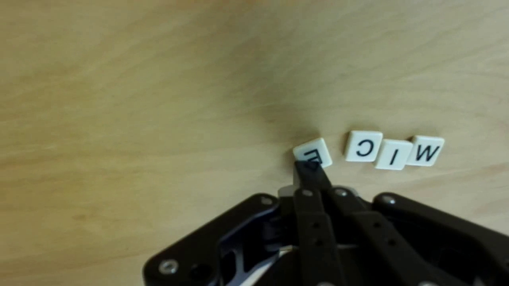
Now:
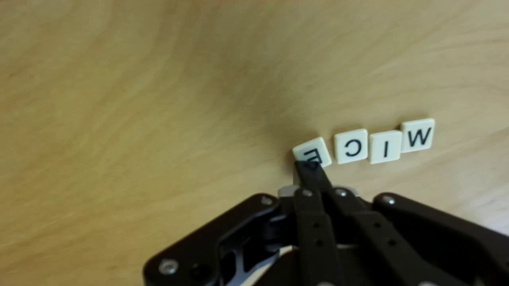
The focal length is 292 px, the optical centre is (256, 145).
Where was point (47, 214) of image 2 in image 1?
[25, 140]
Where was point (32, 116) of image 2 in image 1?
[42, 23]
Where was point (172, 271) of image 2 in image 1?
on the gripper
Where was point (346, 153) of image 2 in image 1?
[357, 152]
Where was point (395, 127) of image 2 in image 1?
[407, 138]
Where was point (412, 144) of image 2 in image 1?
[418, 158]
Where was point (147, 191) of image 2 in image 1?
[145, 141]
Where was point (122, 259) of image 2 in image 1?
[94, 209]
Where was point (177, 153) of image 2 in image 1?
[190, 108]
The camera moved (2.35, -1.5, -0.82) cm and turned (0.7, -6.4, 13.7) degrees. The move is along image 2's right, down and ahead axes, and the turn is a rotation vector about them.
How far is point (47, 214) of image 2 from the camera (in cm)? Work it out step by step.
Same point in image 1: (25, 140)
Lens distortion: small
With the camera's turn undone = (25, 140) rotated by (-0.7, 6.4, -13.7) degrees = (79, 191)
Disparity in x = 79 - 47 = 32 px
Pixels from centre = 79 - 256 = -177 px
Depth = (focal length * move right - pixels from centre * move ahead) / disparity = (292 * 2.35 - (-177) * (-0.82)) / 32 = (686.2 - 145.14) / 32 = 541.06 / 32 = 16.9 cm
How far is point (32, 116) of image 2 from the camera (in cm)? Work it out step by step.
Same point in image 1: (42, 23)
Lens distortion: small
With the camera's turn undone = (42, 23) rotated by (-0.7, 6.4, -13.7) degrees = (69, 82)
Disparity in x = 69 - 32 = 37 px
Pixels from centre = 69 - 256 = -187 px
Depth = (focal length * move right - pixels from centre * move ahead) / disparity = (292 * 2.35 - (-187) * (-0.82)) / 37 = (686.2 - 153.34) / 37 = 532.86 / 37 = 14.4 cm
